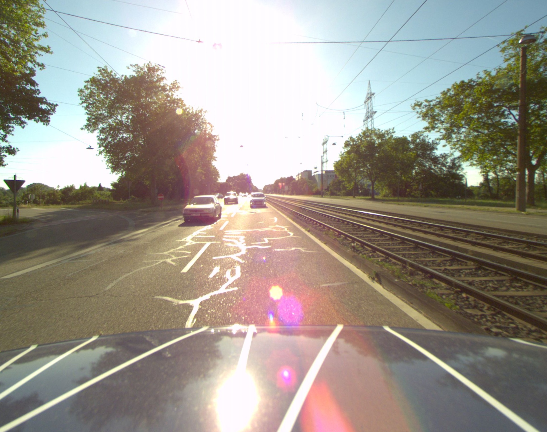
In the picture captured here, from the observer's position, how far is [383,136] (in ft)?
162

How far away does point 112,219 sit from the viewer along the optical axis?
17851 mm

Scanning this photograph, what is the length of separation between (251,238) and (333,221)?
6.80 m

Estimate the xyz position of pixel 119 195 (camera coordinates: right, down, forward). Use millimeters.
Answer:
(-42108, -5629, 67553)

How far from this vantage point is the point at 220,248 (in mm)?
7818

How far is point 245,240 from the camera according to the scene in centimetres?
907

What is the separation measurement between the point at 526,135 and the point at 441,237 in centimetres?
2103

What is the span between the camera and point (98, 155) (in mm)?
32313

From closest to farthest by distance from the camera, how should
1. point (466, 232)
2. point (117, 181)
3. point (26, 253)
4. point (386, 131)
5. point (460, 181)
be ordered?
point (26, 253)
point (466, 232)
point (386, 131)
point (460, 181)
point (117, 181)

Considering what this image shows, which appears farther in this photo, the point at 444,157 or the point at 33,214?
the point at 444,157

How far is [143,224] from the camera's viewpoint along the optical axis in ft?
47.0

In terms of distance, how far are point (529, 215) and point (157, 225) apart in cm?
2340

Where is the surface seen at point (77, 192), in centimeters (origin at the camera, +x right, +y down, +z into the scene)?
(-3935, -468, 4887)

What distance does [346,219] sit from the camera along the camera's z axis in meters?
15.0

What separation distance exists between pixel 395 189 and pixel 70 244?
75820 mm

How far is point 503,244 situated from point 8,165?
90.7 feet

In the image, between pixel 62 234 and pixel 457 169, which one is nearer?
pixel 62 234

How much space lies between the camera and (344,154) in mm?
51089

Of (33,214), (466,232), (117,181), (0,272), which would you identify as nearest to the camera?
(0,272)

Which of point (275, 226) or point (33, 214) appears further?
point (33, 214)

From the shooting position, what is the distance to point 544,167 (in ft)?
88.8

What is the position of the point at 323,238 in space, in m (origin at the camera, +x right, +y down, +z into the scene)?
(1.54, 0.68, 8.60)

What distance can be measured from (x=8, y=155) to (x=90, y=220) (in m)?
7.57
